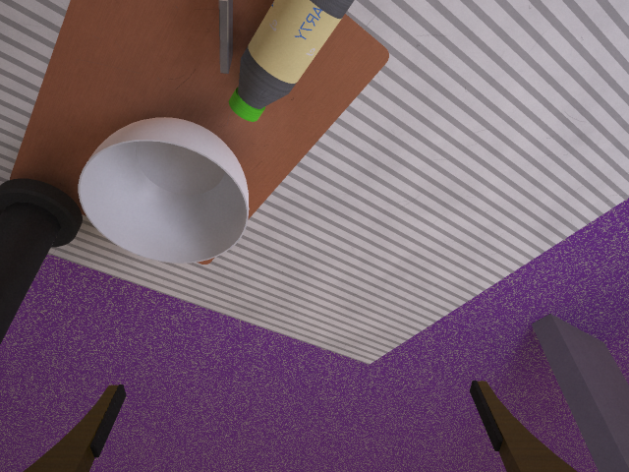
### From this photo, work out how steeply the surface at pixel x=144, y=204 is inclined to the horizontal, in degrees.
59 degrees.

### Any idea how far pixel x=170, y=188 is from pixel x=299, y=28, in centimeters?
23.8 centimeters.

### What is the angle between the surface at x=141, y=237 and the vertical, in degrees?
7 degrees.

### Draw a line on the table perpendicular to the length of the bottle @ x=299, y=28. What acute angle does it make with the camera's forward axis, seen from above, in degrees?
55 degrees.

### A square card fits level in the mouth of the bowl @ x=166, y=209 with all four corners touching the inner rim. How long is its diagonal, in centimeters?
14.7 centimeters.

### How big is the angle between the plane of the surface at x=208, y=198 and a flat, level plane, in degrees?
50 degrees.

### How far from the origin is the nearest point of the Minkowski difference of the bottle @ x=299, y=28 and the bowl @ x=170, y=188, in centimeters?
3.0 centimeters.

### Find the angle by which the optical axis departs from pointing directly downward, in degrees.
45 degrees.

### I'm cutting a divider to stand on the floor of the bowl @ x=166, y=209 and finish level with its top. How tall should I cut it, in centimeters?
7.6 centimeters.

